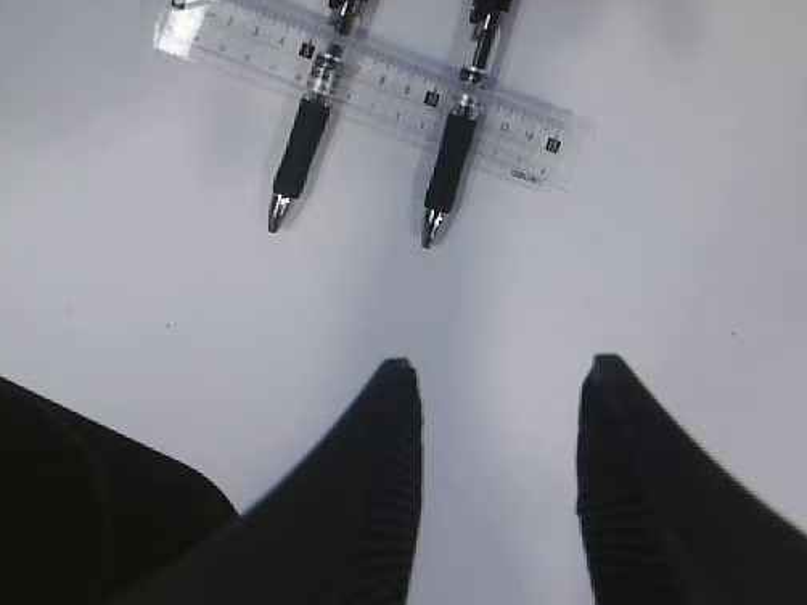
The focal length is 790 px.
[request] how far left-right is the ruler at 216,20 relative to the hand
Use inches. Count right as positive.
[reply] -4.1
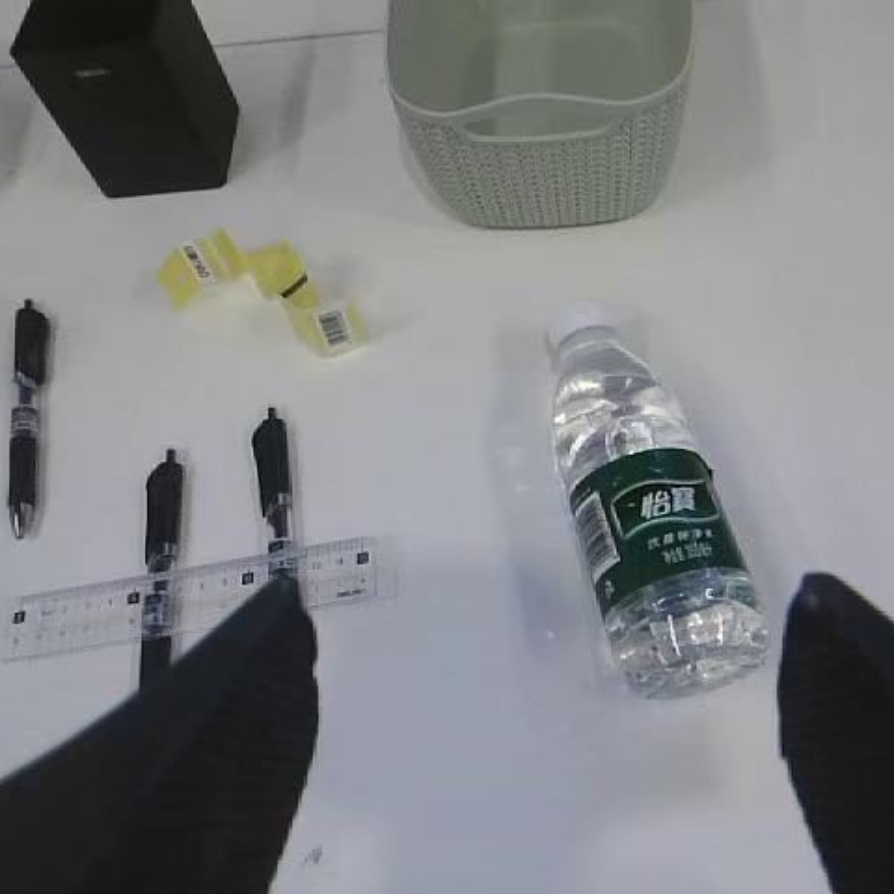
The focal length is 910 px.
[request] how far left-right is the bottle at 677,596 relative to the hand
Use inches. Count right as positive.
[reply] 2.0
